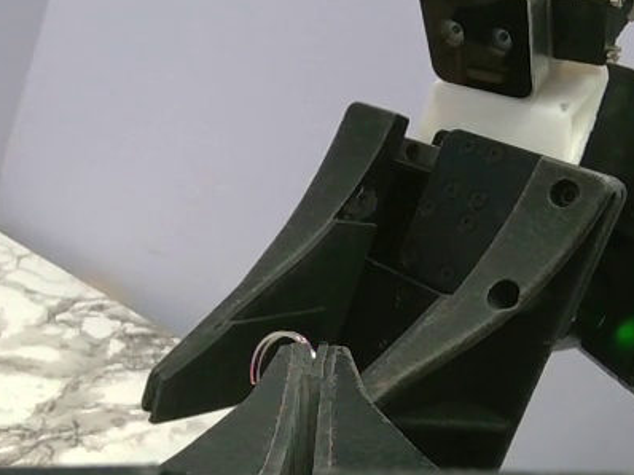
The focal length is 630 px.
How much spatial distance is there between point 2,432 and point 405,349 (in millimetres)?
468

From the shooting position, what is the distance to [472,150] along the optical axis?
197 millimetres

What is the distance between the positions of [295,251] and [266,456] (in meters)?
0.113

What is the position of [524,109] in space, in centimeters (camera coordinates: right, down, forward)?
(6.7, -4.1, 20.2)

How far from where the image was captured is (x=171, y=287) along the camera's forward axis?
0.817 m

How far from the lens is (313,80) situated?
0.724 metres

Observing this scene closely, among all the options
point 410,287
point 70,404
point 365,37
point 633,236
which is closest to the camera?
point 410,287

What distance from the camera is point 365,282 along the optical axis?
0.212m

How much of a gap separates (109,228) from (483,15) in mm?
727

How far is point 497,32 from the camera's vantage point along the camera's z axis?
19.2cm

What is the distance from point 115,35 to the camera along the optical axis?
2.636 feet

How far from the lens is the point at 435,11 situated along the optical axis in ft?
0.665

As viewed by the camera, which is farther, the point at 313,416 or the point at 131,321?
the point at 131,321

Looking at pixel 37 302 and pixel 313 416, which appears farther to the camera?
pixel 37 302

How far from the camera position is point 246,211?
770mm

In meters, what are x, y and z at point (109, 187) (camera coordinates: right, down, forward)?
(-0.271, -0.064, 0.833)

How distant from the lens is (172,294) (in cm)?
81.7

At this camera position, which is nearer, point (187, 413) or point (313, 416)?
point (313, 416)

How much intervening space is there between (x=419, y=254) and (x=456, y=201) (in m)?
0.021

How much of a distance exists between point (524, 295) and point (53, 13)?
2.733 feet

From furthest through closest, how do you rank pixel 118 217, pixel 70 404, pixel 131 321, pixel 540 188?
pixel 118 217
pixel 131 321
pixel 70 404
pixel 540 188

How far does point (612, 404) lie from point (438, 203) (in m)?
0.570

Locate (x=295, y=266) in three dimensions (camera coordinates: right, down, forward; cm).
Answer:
(-0.6, 0.9, 18.8)
